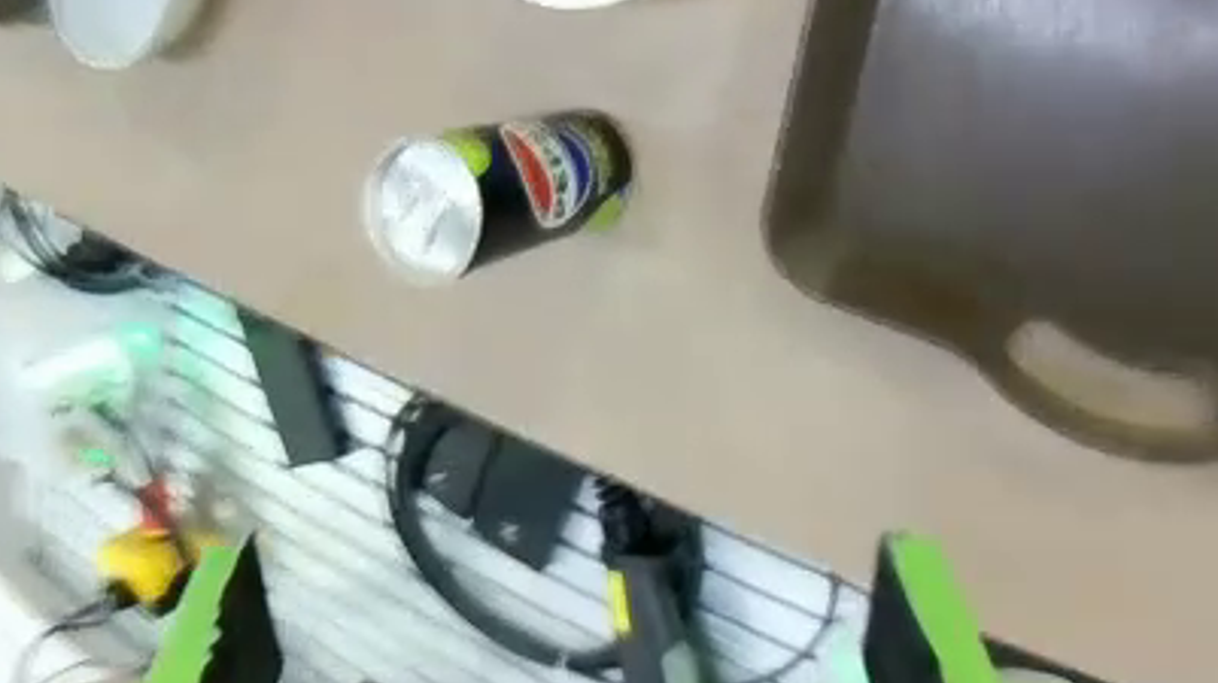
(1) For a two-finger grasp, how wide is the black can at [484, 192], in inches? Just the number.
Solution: 1.8
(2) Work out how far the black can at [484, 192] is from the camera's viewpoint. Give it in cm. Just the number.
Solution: 37.5
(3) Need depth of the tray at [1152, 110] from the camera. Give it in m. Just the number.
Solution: 0.348
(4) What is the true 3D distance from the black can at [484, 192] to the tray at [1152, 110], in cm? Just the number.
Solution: 23.8
